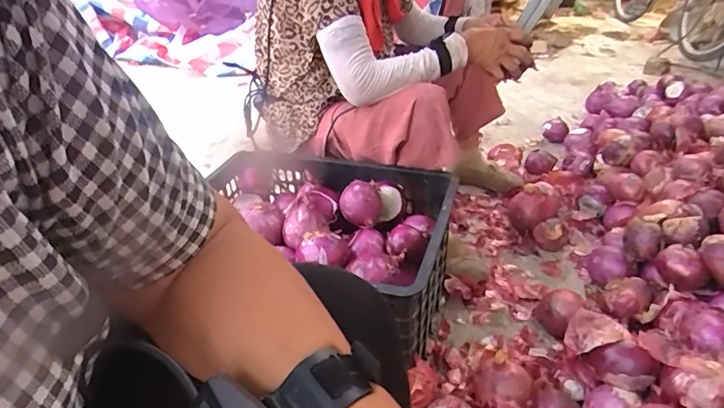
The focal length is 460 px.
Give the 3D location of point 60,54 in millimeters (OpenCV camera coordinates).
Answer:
(-138, -69, 210)

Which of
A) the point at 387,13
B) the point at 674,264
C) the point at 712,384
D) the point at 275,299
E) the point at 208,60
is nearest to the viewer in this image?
the point at 275,299

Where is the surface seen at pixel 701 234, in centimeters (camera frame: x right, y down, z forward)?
(62.6, 5.7, 84.5)

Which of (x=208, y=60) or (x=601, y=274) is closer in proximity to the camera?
(x=601, y=274)

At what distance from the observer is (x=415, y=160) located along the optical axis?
87.8cm

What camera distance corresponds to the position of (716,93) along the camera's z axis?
1.394 metres

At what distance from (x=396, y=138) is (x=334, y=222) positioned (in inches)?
7.74

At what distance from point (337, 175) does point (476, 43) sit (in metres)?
0.384

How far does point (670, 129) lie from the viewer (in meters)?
1.212

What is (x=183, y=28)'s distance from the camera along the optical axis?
241.8cm

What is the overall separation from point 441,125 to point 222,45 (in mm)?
1781

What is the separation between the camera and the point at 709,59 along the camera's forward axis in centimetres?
190.7

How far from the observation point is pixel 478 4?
2320 mm

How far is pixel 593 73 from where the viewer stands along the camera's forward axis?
6.610 ft

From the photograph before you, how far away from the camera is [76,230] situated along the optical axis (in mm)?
238

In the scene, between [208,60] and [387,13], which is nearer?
[387,13]

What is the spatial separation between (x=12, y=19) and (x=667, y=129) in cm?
141.4

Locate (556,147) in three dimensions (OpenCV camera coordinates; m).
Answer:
(0.615, -0.178, 1.451)

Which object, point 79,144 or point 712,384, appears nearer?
point 79,144

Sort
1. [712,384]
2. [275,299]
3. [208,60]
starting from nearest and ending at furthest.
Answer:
[275,299] < [712,384] < [208,60]

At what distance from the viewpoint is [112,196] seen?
24.1 centimetres

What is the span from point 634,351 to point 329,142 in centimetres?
65.9

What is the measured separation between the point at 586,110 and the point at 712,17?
2.882 ft
